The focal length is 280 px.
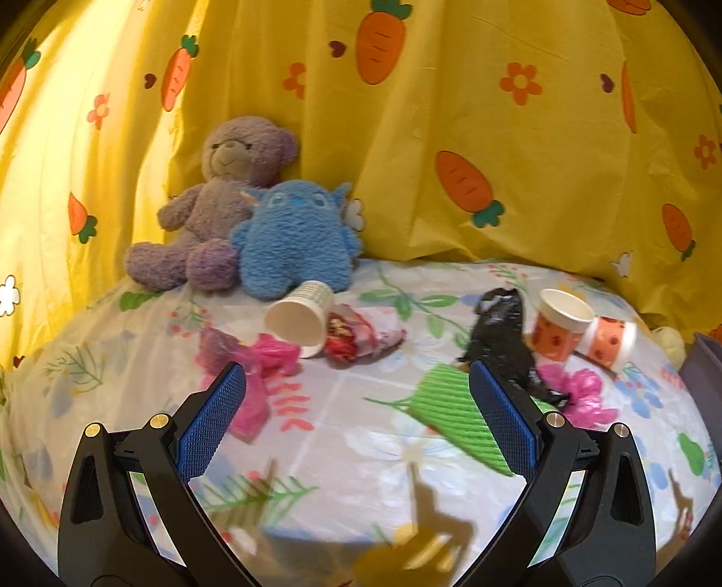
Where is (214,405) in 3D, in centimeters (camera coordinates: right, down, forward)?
(-5.0, 3.9, 8.0)

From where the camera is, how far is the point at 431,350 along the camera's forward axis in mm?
301

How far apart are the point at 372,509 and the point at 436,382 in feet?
0.38

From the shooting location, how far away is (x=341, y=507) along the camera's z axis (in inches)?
5.94

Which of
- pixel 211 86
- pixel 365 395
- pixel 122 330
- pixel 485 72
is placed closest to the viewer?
pixel 365 395

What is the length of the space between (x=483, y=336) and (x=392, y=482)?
5.43 inches

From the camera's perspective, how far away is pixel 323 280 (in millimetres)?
380

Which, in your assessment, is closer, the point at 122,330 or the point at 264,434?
the point at 264,434

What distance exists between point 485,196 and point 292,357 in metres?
0.42

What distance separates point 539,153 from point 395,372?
1.341 feet

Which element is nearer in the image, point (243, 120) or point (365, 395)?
point (365, 395)

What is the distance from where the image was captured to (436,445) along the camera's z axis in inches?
7.79

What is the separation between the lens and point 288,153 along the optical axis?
47.6cm

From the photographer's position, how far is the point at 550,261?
42.9cm

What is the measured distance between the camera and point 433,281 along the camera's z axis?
42.2cm

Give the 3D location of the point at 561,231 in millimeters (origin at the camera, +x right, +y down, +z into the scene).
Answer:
(352, -105, 381)

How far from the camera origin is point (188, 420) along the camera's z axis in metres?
0.07

